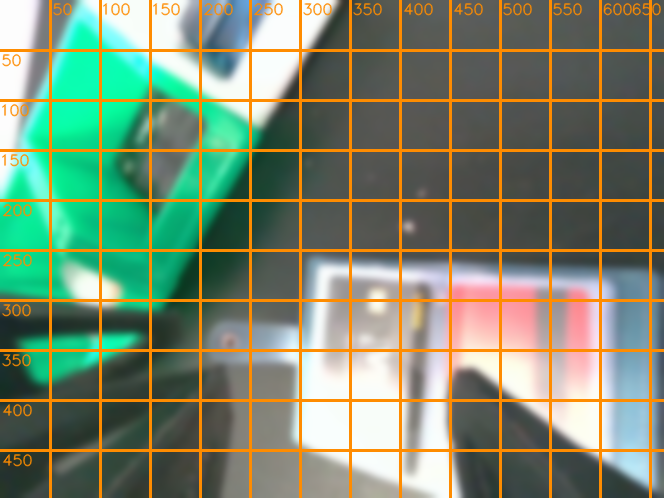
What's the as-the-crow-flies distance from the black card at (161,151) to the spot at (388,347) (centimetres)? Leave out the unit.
24.2
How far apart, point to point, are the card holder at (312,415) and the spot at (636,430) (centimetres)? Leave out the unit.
13.7
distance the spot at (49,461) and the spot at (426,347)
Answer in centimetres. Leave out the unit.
13.9
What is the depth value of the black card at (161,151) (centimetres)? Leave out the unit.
32.2
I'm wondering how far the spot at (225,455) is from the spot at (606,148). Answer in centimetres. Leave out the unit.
17.5
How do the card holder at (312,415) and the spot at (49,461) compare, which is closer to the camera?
spot at (49,461)
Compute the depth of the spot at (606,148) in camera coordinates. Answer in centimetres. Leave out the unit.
16.1
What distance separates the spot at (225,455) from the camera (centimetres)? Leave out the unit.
9.1
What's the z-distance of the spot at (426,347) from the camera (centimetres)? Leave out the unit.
18.0
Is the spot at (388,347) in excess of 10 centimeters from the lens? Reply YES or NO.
YES
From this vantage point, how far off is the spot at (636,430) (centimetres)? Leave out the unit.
13.7
